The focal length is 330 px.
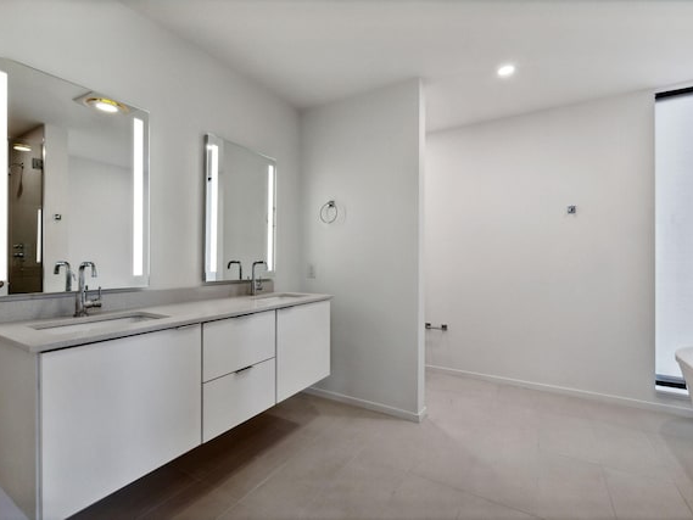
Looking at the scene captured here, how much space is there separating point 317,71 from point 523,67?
58.5 inches

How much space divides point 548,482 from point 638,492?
0.42m

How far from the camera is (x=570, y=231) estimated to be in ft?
9.58

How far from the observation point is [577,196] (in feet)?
9.50

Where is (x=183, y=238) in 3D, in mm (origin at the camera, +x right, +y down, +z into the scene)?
(-1046, -140, 2090)

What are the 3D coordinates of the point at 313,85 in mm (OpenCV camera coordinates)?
(-266, -1405, 2640)

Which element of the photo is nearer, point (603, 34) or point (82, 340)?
point (82, 340)

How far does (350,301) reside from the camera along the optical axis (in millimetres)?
2781

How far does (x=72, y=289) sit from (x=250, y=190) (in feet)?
4.40

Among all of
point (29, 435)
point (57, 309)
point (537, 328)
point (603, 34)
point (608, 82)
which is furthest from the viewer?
point (537, 328)

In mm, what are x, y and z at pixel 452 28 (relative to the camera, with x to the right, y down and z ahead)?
(631, -1377, 1952)

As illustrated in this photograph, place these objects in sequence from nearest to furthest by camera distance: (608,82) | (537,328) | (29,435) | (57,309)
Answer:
(29,435) → (57,309) → (608,82) → (537,328)

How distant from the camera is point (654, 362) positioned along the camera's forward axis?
2.61 m

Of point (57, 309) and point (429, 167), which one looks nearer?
point (57, 309)

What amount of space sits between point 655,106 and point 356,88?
2.42m

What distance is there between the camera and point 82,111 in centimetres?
164

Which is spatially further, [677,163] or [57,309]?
[677,163]

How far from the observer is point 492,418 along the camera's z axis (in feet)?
8.13

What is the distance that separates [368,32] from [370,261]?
156 centimetres

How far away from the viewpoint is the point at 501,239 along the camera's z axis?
323 cm

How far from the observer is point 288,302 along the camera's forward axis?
2131mm

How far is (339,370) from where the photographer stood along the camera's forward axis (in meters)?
2.83

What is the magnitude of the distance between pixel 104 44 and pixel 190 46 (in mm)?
554
